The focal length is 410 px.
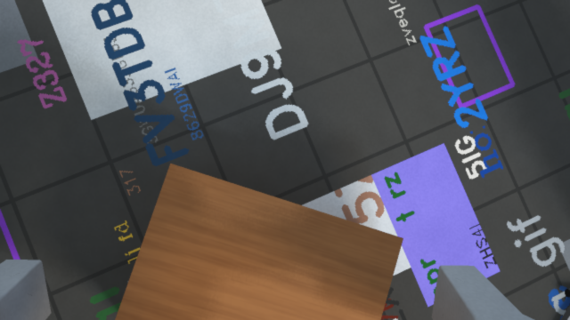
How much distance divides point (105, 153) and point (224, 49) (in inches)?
2.14

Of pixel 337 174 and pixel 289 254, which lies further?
pixel 337 174

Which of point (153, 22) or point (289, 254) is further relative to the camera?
point (153, 22)

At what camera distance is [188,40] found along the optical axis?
0.144 metres

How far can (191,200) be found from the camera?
106 mm

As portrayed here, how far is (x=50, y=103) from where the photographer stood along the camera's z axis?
13.7cm

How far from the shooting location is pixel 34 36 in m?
0.138

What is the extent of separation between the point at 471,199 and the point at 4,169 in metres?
0.161

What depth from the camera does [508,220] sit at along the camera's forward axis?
0.152m

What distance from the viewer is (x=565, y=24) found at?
16.1 centimetres

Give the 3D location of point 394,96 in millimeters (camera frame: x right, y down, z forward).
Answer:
(40, -23, 151)

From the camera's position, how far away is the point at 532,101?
0.157m

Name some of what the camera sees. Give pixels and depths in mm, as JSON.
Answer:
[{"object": "block", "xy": [254, 259], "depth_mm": 106}]

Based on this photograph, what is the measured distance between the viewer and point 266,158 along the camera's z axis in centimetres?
14.3

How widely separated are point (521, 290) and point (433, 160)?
0.057 metres

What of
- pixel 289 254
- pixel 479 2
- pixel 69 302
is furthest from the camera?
pixel 479 2

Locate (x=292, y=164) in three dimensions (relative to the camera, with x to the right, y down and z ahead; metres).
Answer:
(0.003, 0.002, 0.144)

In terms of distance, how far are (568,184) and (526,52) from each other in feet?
0.174
